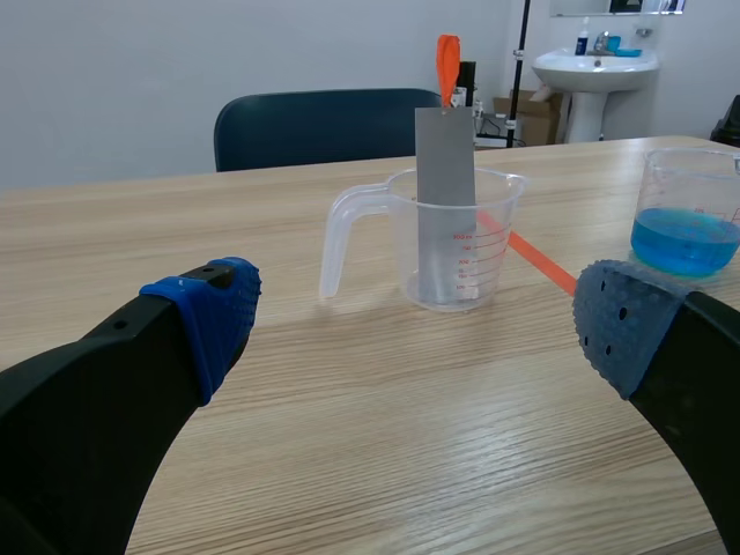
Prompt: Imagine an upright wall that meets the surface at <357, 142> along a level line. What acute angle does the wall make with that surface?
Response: 25 degrees

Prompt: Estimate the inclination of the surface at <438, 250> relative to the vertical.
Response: 8 degrees

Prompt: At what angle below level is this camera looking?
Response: 30 degrees

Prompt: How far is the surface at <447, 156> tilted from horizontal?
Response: 53 degrees

